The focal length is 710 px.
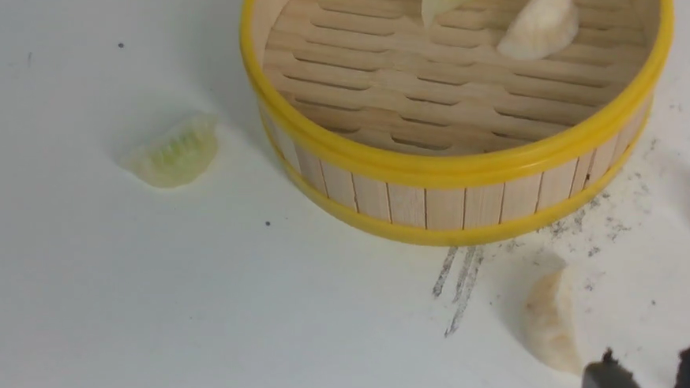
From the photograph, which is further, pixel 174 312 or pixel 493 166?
pixel 174 312

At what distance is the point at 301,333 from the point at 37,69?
268 millimetres

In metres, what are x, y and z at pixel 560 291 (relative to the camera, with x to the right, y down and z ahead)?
(0.097, 0.044, 0.317)

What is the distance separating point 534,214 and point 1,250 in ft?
0.96

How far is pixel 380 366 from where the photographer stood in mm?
339

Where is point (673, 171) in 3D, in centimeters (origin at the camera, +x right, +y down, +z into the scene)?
(17.4, -1.2, 37.9)

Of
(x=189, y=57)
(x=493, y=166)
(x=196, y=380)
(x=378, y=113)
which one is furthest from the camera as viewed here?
(x=189, y=57)

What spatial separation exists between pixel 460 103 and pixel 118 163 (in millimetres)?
204

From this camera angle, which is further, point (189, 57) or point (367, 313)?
point (189, 57)

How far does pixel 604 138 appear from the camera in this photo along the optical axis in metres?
0.33

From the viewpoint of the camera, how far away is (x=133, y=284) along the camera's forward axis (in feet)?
1.26

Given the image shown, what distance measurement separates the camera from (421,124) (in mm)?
378

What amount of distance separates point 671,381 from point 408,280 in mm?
131

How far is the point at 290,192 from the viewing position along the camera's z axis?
15.90 inches

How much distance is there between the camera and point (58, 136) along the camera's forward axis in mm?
449

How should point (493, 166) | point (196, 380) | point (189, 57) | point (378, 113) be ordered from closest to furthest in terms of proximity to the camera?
point (493, 166)
point (196, 380)
point (378, 113)
point (189, 57)

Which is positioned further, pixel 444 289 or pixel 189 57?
pixel 189 57

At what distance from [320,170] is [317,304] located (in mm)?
68

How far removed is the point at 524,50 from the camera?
39.3cm

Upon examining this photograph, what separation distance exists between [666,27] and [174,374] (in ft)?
0.96

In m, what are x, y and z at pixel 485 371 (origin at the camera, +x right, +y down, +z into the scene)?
(0.066, 0.083, 0.331)

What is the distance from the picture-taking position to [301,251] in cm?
38.1

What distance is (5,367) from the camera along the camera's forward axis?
366 mm
